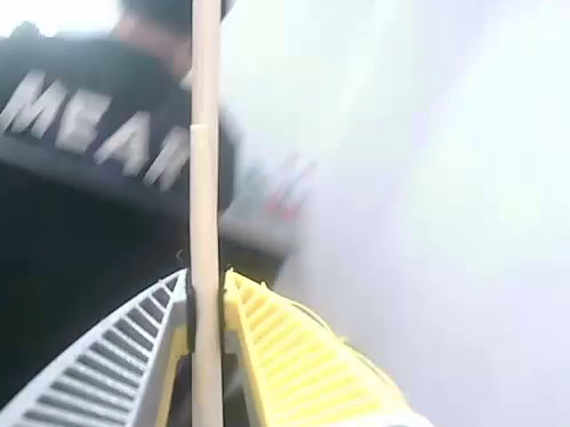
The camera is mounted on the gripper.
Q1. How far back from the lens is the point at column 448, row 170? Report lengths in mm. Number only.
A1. 1312

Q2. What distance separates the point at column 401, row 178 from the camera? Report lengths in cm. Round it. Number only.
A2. 144

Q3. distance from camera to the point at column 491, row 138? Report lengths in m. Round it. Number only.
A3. 1.23

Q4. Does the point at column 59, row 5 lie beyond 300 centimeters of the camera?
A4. no

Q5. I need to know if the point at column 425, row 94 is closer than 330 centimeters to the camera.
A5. yes

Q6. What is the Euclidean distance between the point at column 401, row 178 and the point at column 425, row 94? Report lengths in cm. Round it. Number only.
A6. 25

